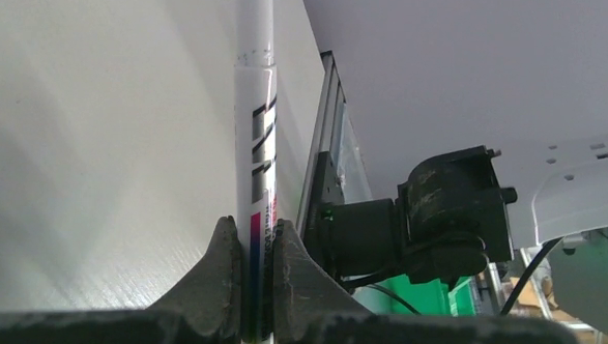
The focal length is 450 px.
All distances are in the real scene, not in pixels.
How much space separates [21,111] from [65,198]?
2.9 centimetres

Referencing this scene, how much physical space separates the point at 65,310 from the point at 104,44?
0.097 m

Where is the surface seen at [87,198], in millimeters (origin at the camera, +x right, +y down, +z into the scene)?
(-72, 9, 141)

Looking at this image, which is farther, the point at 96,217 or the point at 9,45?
the point at 96,217

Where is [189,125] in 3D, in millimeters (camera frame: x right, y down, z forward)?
(-57, -23, 216)

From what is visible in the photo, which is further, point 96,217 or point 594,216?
point 594,216

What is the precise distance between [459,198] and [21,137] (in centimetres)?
28.7

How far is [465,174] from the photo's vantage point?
1.139ft

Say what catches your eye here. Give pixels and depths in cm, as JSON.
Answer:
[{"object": "white pen", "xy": [256, 132], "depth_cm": 10.2}]

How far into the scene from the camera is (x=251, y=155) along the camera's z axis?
0.341ft

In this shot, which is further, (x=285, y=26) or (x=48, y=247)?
(x=285, y=26)

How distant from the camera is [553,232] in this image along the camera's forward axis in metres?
0.326

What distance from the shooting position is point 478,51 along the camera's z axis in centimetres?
60.6

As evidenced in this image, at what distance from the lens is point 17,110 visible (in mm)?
120

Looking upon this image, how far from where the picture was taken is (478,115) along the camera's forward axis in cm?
66.5

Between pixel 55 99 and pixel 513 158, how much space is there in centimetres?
32.1

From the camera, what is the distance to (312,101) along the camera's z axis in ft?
1.559

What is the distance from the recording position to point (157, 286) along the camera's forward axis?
17.1cm
